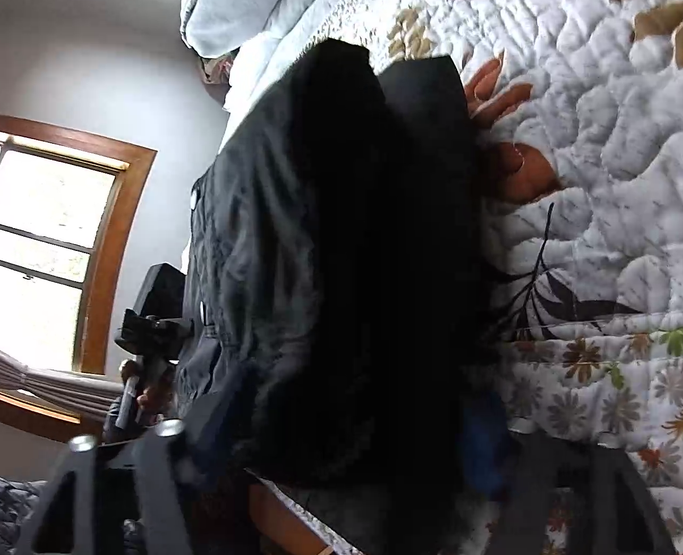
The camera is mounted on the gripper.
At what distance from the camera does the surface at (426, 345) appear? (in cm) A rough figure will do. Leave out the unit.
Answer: 11
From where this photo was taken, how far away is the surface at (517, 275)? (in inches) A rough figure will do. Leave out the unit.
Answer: 4
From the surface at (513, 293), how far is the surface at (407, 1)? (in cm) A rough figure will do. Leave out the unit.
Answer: 30
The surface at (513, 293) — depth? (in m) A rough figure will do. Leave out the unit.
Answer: 0.11
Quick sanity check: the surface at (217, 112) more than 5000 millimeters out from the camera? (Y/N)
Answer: N
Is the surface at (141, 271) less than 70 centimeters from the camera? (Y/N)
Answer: N
